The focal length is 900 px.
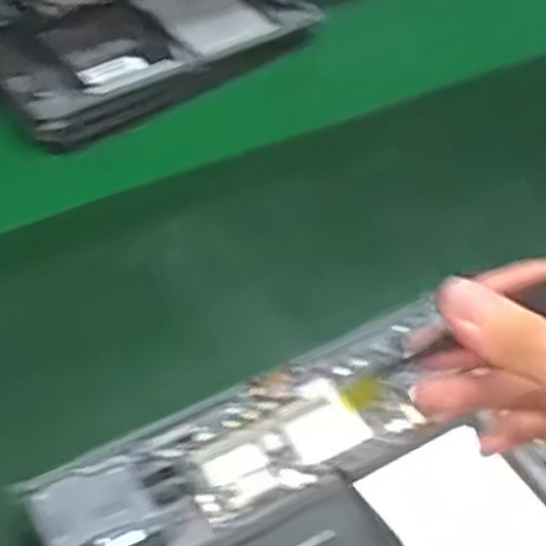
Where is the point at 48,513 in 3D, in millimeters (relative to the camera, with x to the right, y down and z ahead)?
(-100, 107, 393)

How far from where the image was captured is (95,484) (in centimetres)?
40.9

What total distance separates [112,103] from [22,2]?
12.7cm

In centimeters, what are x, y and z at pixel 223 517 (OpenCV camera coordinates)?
(-2.4, 11.1, 41.6)

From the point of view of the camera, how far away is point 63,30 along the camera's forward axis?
25.36 inches

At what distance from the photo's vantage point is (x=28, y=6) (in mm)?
658

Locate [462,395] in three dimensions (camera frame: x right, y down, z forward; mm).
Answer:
(62, 41, 317)

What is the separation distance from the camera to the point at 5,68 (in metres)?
0.603

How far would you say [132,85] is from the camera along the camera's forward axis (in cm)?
62.5

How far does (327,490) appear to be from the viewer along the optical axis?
1.419 ft

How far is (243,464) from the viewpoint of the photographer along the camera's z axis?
0.433 metres

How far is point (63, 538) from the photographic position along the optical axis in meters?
0.388

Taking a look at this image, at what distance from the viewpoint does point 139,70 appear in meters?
0.628
